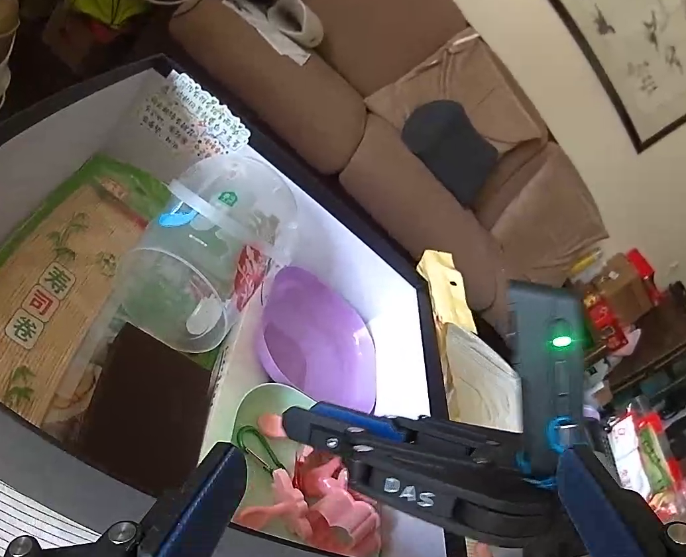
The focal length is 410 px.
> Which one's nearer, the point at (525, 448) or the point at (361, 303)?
the point at (525, 448)
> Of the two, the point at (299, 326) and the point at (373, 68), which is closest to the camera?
the point at (299, 326)
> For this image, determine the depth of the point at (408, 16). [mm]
1231 millimeters
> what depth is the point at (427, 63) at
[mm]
1280 millimeters
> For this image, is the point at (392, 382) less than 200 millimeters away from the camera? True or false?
false
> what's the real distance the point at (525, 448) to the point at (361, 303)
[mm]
283 millimeters
